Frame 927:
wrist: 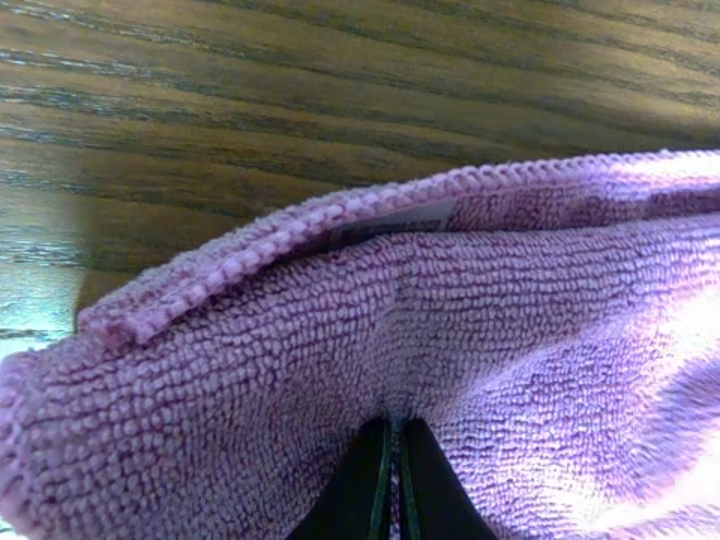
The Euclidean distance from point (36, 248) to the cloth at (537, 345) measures 83 millimeters.
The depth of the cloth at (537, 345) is 86 millimeters.
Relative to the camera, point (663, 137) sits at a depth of 99 millimeters.
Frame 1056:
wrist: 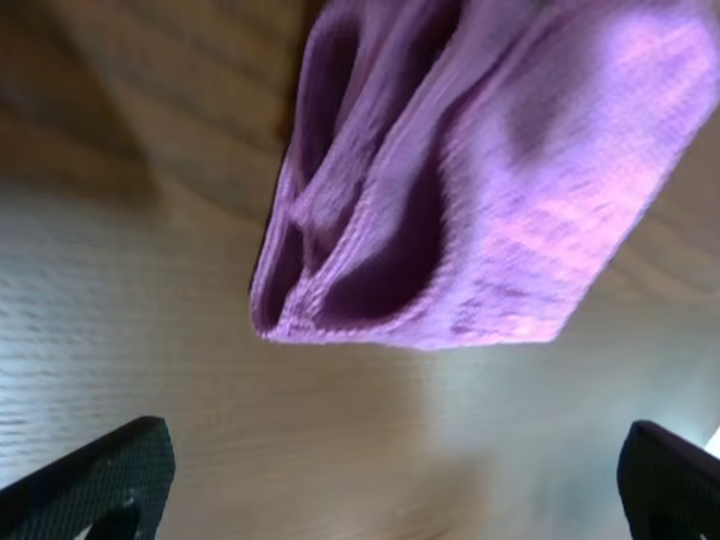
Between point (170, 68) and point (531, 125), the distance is 83 millimeters.
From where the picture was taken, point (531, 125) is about 114 millimeters away.
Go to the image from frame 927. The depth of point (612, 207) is 92 millimeters.
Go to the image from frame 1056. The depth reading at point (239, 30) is 113 millimeters.
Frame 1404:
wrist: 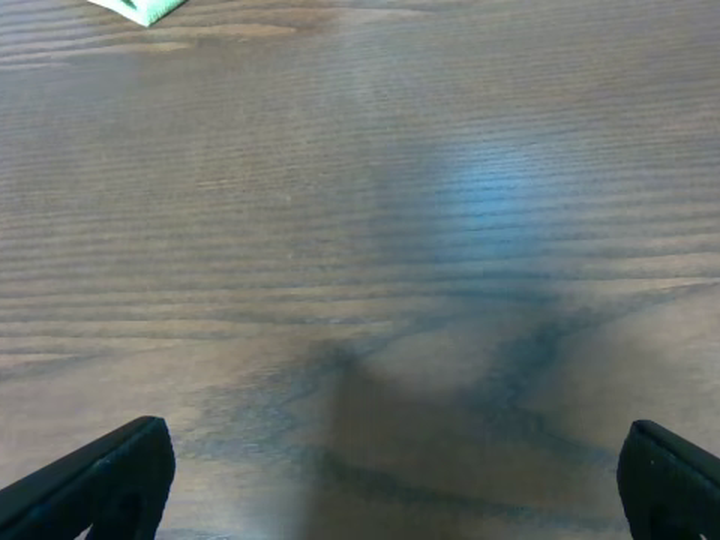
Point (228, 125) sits 255 millimeters from the camera.
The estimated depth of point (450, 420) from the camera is 175 millimeters.
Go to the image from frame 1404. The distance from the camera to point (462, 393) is 178 millimeters.
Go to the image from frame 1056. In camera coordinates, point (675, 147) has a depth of 151 millimeters.
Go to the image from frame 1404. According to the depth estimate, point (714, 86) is 221 millimeters from the camera.
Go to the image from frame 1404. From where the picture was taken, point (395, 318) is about 195 millimeters away.
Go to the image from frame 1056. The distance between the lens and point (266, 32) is 116 millimeters.
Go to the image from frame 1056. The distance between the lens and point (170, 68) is 110 millimeters.
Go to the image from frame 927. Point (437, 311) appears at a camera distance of 78 millimeters.
